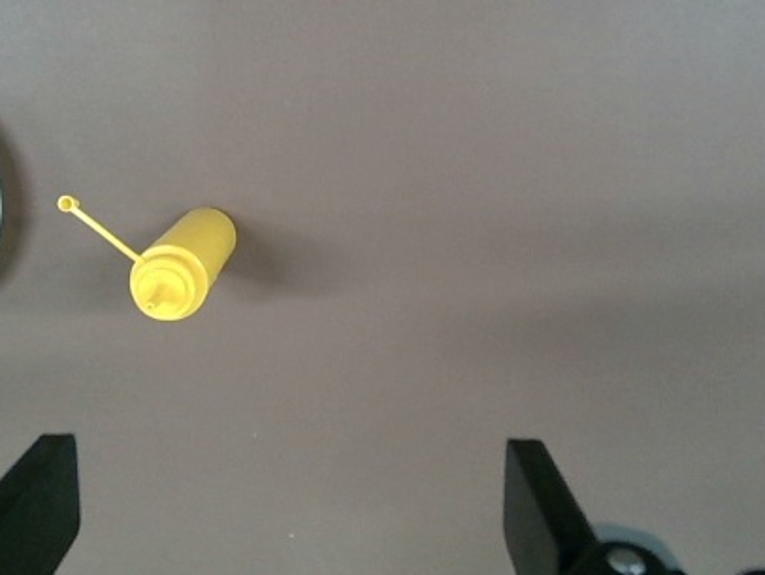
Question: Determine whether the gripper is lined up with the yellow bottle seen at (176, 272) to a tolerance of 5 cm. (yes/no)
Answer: no

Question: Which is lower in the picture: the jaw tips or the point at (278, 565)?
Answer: the point at (278, 565)

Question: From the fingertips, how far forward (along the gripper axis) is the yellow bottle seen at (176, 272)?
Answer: around 267 mm

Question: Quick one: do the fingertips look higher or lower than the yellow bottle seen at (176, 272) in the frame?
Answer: lower

